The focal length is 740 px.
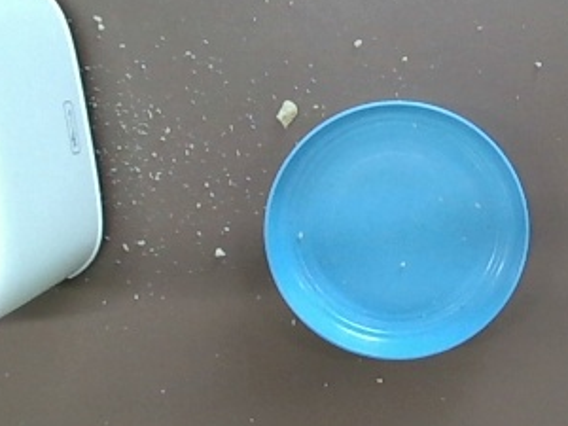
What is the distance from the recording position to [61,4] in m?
0.570

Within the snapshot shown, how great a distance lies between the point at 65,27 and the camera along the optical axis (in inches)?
21.77

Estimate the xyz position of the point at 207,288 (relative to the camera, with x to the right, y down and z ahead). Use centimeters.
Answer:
(-5.9, 5.9, 59.9)

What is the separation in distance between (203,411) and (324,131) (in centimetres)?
25.3

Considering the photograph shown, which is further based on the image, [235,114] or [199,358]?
[199,358]

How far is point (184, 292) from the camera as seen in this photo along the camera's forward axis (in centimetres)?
60.2

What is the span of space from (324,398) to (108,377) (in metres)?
0.175

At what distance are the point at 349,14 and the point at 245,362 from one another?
11.31 inches

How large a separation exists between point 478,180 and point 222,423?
0.287 meters

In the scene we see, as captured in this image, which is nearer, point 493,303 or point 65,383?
point 493,303

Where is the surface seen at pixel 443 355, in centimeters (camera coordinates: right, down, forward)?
(12.9, 11.4, 58.4)

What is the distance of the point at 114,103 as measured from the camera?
579mm

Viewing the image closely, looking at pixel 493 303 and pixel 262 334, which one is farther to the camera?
pixel 262 334

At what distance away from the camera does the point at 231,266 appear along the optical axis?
1.944ft

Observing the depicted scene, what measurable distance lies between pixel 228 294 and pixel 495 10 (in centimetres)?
30.2

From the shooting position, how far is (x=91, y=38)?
1.876 feet

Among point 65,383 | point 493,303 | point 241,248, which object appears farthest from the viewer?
point 65,383

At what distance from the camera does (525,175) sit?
0.548 metres

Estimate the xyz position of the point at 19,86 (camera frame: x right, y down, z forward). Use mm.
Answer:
(-161, -79, 475)

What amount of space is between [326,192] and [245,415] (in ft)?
0.651

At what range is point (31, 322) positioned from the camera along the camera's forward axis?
2.045 ft

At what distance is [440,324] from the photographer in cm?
56.6

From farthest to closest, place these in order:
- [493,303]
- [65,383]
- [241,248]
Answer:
[65,383]
[241,248]
[493,303]
